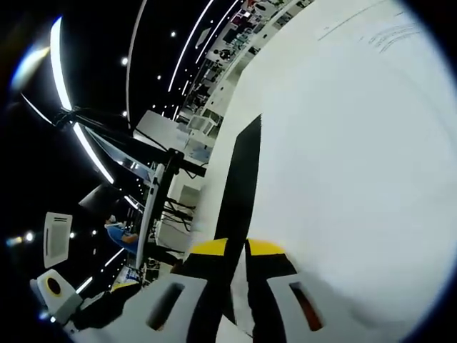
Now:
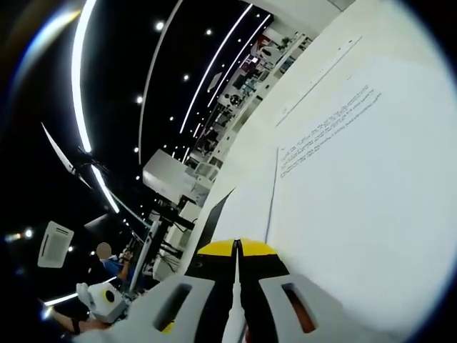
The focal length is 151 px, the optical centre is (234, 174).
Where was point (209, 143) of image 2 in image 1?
[199, 98]
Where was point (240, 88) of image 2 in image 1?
[230, 42]
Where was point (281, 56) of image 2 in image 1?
[277, 10]
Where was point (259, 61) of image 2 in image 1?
[251, 16]
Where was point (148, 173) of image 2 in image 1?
[139, 135]
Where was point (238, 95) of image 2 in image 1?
[228, 49]
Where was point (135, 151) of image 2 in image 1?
[123, 114]
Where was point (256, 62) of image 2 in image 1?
[248, 16]
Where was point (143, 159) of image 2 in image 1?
[133, 122]
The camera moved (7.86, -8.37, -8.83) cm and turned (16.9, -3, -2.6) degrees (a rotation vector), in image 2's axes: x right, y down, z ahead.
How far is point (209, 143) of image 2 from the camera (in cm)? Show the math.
In image 1: (199, 98)
Lens distortion: too large to triangulate
Depth by eye ≈ 508.7 cm
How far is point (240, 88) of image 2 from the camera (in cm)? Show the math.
In image 1: (230, 42)
Lens distortion: too large to triangulate
Depth by eye ≈ 492.9 cm
